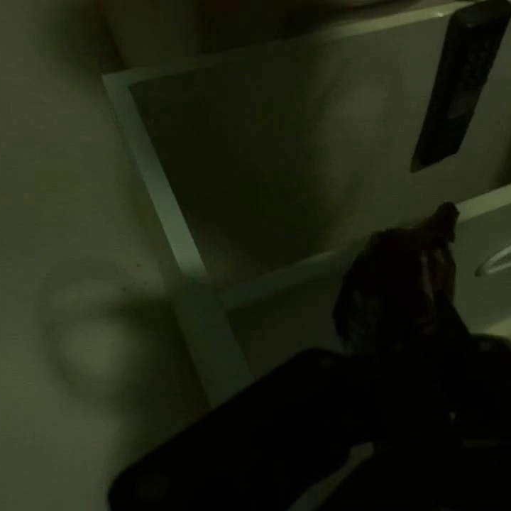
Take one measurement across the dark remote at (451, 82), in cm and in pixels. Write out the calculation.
Physical size ≈ 4.9 cm
Edge pixels: (435, 76), (480, 93)
Apparent size = √((480 - 435)² + (93 - 76)²) = 48 px
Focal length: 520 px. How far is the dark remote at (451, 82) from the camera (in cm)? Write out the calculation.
Distance = focal length × physical size / apparent size = 520 × 4.9 / 48 = 53.1 cm
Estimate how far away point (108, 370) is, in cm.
68.1
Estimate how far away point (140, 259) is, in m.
0.76
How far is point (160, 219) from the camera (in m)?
0.29
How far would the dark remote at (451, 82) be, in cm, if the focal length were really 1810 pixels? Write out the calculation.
Distance = focal length × physical size / apparent size = 1810 × 4.9 / 48 = 184.8 cm
